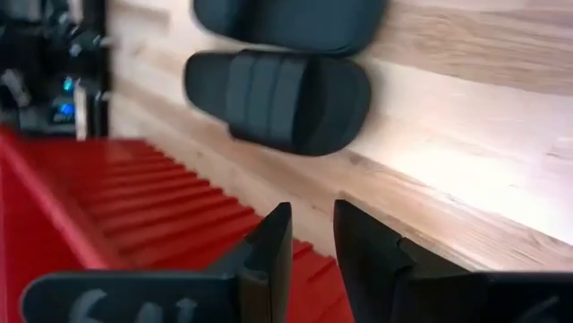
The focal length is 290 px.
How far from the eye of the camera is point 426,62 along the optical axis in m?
0.239

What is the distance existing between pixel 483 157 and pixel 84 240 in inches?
12.74

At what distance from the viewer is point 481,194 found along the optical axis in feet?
0.750

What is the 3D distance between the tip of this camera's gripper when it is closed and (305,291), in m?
0.179

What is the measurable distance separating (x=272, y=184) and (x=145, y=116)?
13.34 inches

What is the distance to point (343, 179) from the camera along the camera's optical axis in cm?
30.6

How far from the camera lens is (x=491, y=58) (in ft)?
0.693

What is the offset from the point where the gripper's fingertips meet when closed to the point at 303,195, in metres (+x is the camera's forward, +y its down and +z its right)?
(0.233, 0.017, 0.008)

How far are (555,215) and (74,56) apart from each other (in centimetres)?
74.9

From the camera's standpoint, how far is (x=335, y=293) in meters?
0.268

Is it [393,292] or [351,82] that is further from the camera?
[351,82]

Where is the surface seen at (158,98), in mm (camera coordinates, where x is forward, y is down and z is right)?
(516, -118, -232)

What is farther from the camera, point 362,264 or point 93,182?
point 93,182

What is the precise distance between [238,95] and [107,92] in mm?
497

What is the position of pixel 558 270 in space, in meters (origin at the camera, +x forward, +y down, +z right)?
(0.206, 0.076, 0.193)

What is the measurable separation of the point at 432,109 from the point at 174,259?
0.845 feet

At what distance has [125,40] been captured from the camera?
22.26 inches

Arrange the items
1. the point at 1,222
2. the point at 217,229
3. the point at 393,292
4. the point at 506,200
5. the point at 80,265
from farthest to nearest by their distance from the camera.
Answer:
the point at 80,265 → the point at 1,222 → the point at 217,229 → the point at 506,200 → the point at 393,292

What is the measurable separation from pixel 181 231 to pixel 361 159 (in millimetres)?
198

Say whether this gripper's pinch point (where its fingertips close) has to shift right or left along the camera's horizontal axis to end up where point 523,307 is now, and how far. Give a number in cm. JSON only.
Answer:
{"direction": "right", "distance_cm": 1.9}

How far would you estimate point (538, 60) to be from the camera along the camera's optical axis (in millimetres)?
195

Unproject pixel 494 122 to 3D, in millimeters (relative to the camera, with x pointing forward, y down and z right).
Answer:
(216, -32, 155)

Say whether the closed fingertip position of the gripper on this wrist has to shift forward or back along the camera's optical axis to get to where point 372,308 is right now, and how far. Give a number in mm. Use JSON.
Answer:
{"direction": "back", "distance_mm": 40}

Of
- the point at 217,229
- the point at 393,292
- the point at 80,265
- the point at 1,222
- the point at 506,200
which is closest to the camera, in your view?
the point at 393,292

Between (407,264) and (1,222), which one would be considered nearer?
(407,264)

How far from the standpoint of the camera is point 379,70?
26.5 centimetres

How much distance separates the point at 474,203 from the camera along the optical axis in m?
0.232
